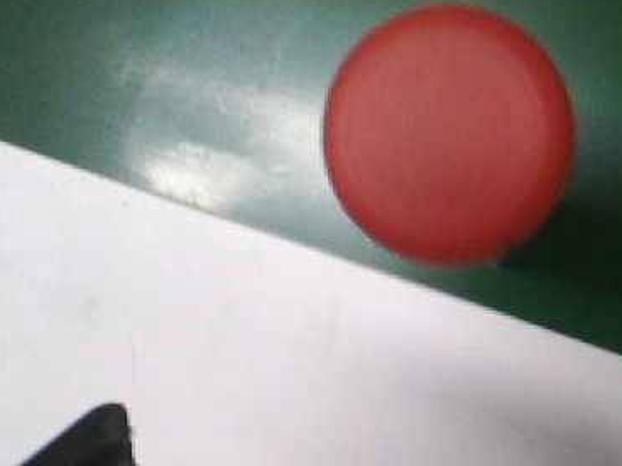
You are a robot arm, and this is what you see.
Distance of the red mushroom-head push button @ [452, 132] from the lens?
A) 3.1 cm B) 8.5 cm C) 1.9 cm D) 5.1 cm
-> B)
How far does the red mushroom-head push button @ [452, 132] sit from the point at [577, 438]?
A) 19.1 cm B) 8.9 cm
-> A)
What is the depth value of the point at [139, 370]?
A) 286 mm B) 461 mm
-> A)
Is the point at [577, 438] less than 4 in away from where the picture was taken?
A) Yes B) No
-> B)
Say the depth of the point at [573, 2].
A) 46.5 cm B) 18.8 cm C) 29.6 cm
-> B)
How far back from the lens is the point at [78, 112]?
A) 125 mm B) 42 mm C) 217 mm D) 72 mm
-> C)
